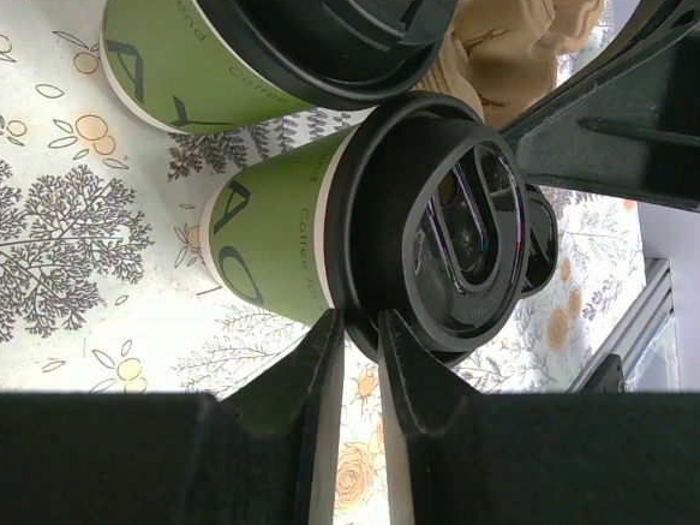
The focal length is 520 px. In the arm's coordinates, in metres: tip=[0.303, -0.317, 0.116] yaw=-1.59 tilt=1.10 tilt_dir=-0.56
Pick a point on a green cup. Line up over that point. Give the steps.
Green cup: pixel (252, 36)
Spot straight below the gripper: (275, 300)
Gap right in the picture ≈ -0.036 m
Gap up in the picture ≈ 0.069 m
Picture right, in the arm's axes = (cos(yaw), sin(yaw)) = (cos(-1.59), sin(-1.59)) = (-0.019, -1.000)
Picture up, in the arm's axes = (-sin(yaw), cos(yaw)) = (1.000, -0.019)
Move = gap right × picture right + gap up × picture up = -0.036 × (-0.019, -1.000) + 0.069 × (1.000, -0.019) = (0.070, 0.035) m
New position = tip + move = (0.303, -0.317) + (0.070, 0.035) = (0.373, -0.282) m
Distance to move = √(0.070² + 0.035²) = 0.078 m
Lined up already (within 0.02 m)? 0.078 ≥ 0.02, so no
